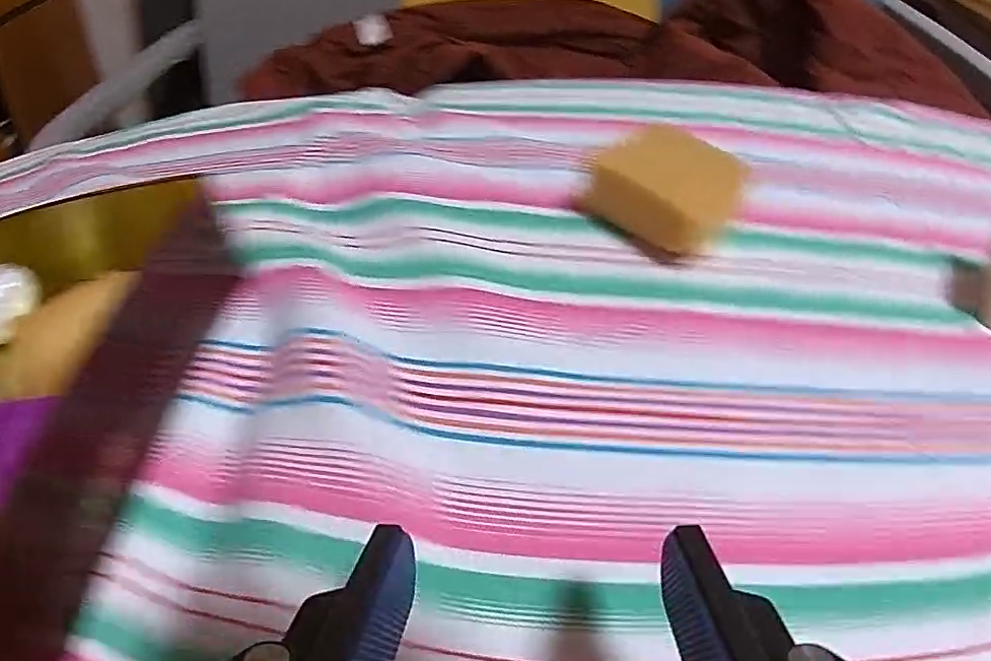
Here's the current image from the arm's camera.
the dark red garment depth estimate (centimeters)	78.2
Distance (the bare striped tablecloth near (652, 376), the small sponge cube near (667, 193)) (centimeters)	8.4
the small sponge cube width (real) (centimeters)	6.8
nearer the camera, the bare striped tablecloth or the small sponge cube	bare striped tablecloth
